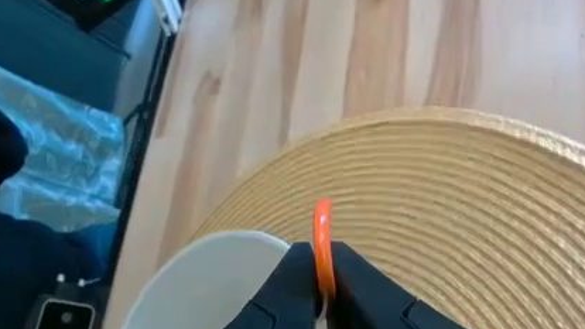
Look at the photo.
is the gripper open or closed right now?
closed, or nearly so
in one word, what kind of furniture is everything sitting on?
table
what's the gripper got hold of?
a thin, curved orange thing
Are the camera and pixel [345, 137] less than 50 centimetres apart?
yep
What's the spatial distance between pixel [158, 44] and the orange handle at pixel [321, 252]? Say it as you would aloud.
forty-eight centimetres
